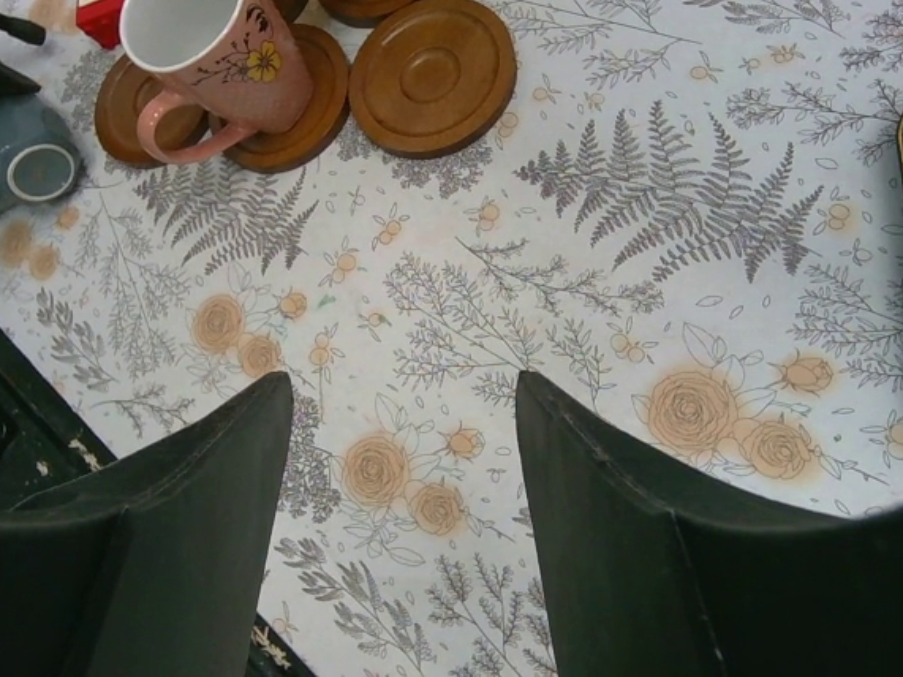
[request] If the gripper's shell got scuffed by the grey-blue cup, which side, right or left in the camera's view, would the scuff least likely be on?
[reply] right
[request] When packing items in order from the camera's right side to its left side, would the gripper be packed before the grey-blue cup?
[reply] yes
